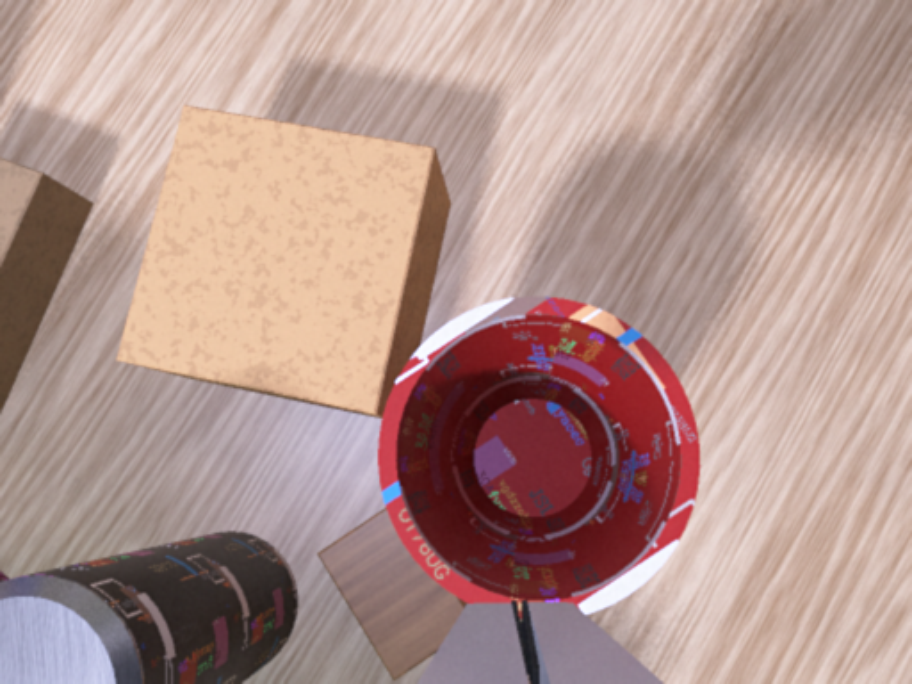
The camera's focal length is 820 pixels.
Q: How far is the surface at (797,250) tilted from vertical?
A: about 90°
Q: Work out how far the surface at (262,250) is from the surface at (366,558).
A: about 4.5 in
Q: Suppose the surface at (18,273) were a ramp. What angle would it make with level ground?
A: about 90°
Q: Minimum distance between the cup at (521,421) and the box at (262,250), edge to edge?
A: about 0.7 in
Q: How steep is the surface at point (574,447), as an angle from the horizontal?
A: about 0°
